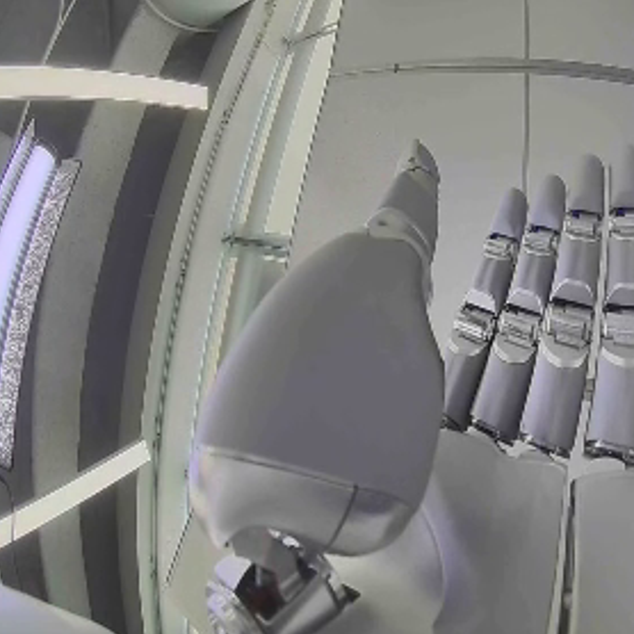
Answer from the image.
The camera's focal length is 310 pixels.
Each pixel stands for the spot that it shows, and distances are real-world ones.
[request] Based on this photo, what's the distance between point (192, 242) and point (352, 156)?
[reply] 1.08 m
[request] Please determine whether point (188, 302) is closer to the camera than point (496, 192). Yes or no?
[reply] no
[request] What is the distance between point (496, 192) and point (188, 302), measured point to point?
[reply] 1.68 m
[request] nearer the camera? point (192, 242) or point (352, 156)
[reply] point (352, 156)
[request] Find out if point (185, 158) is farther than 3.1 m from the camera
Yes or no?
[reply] no
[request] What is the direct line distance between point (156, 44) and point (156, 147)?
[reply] 0.55 m
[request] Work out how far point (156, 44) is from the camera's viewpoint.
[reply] 1.60 m
